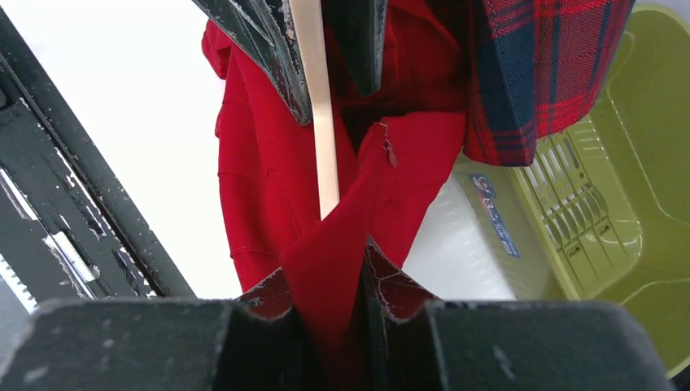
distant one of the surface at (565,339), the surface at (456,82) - the surface at (456,82)
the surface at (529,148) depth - 6.9 inches
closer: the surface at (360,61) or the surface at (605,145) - the surface at (360,61)
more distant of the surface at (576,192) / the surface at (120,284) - the surface at (576,192)
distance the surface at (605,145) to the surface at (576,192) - 3.4 inches
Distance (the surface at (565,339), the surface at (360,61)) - 5.4 inches
